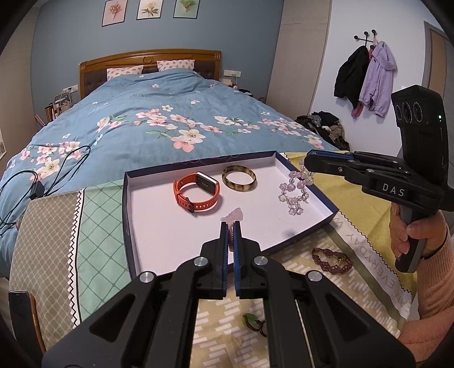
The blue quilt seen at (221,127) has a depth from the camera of 732 mm.
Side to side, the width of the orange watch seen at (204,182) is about 67 mm.
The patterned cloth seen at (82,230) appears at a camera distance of 177 mm.
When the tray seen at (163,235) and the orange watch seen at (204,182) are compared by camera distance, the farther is the orange watch.
